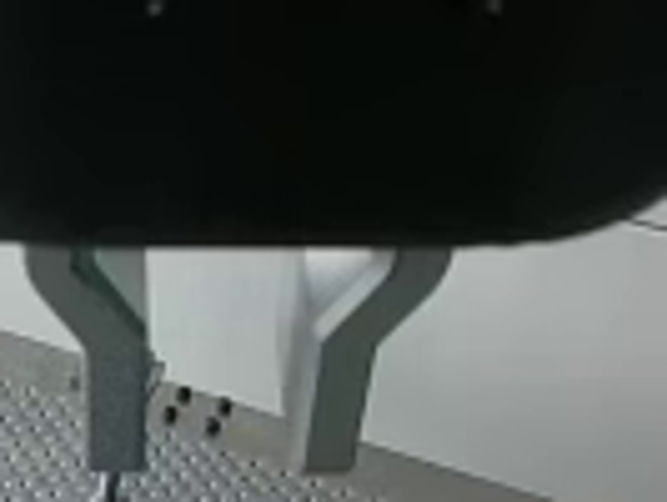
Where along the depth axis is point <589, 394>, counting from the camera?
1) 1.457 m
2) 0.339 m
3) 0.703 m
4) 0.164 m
1)
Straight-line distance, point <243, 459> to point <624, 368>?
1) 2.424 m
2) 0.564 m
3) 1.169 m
2)
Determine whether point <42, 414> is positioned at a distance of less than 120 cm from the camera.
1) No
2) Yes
2)
